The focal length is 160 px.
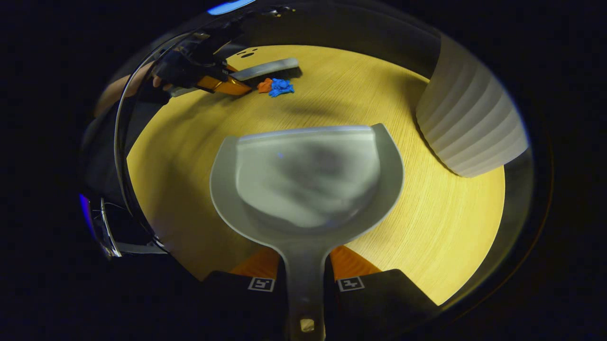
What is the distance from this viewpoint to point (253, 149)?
179 mm

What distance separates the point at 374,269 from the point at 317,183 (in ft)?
0.36

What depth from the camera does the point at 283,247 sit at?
0.11 metres

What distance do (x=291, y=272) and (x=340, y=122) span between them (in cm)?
20.0

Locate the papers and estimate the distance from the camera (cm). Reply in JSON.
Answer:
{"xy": [278, 87], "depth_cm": 21.4}

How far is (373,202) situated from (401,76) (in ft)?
1.12

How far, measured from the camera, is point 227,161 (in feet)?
0.54

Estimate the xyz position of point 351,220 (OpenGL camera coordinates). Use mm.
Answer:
(47, -53, -141)

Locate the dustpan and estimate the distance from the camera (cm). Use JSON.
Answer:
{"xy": [307, 180], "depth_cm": 16.3}

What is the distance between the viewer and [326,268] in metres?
0.09

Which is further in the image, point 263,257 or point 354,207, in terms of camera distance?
point 354,207

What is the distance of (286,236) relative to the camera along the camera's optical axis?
0.14 metres

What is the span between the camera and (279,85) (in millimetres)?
210

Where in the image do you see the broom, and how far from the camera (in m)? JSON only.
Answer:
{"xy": [266, 68], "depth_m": 0.206}

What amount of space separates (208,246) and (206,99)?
0.35 metres

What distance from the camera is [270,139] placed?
175mm

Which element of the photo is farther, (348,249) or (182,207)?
(182,207)

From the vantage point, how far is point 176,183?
0.20 m

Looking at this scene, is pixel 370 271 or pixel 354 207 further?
pixel 354 207

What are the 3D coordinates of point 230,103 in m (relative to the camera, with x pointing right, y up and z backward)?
(-0.143, 0.157, -0.239)
